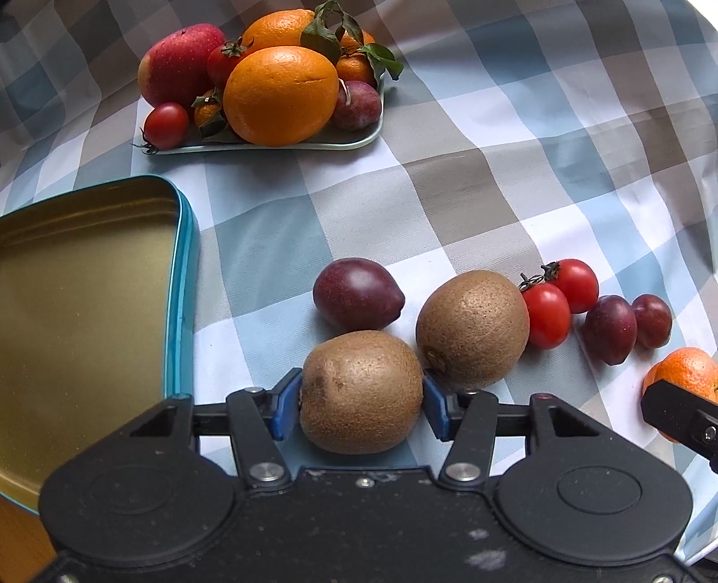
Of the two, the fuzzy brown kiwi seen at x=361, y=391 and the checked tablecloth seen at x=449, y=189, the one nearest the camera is the fuzzy brown kiwi.
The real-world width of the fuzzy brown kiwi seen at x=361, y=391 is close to 4.9 cm.
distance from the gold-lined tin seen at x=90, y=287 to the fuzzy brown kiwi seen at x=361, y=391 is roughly 19.2 cm
